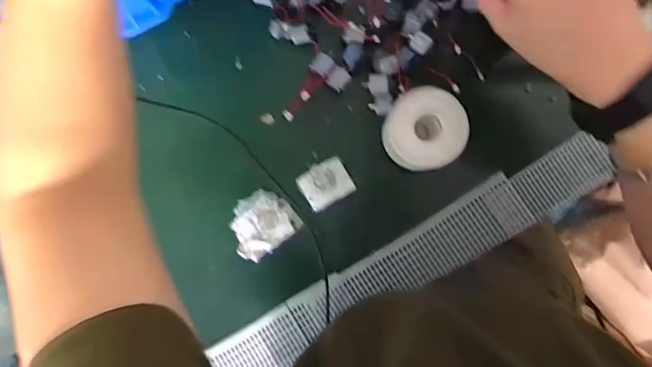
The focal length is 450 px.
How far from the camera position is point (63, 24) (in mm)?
244

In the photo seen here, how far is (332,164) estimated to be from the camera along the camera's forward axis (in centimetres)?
43.3

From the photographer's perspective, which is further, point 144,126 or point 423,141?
point 144,126

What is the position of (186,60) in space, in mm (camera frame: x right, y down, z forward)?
(-138, -122, 449)

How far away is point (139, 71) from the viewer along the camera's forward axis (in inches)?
17.04

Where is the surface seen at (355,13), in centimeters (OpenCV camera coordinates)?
(2.8, -16.2, 43.2)

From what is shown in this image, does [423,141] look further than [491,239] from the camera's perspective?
No

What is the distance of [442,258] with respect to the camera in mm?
426

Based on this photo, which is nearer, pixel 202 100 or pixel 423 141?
pixel 423 141

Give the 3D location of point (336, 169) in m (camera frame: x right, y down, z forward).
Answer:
(0.010, -0.013, 0.433)

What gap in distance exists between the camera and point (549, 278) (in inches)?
21.48

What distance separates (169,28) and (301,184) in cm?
19.5

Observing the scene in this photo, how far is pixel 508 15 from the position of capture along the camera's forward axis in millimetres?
271

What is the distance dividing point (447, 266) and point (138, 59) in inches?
13.85

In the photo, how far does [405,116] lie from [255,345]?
0.827ft

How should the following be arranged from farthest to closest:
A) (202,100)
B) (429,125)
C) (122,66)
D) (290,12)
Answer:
(202,100)
(290,12)
(429,125)
(122,66)

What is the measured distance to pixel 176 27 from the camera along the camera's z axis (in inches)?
17.13

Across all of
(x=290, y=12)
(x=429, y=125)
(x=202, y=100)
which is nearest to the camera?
(x=429, y=125)

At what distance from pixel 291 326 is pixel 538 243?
1.027 ft

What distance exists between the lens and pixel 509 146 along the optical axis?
0.518 meters

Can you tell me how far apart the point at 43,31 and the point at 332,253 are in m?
0.340

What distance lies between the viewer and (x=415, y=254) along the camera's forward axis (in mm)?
429
